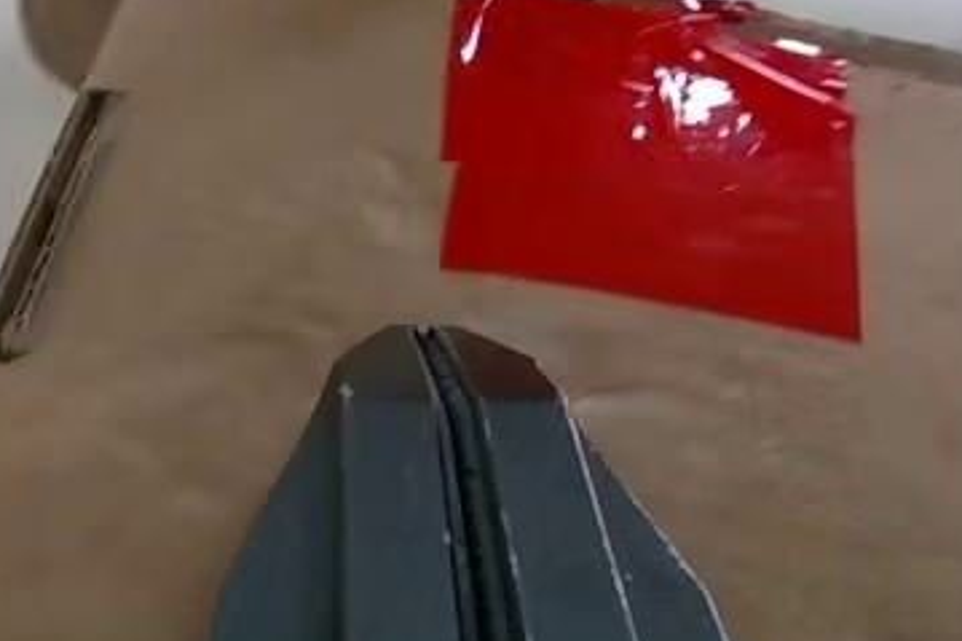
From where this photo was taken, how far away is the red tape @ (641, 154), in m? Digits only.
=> 0.119
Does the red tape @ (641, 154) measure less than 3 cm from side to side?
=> No
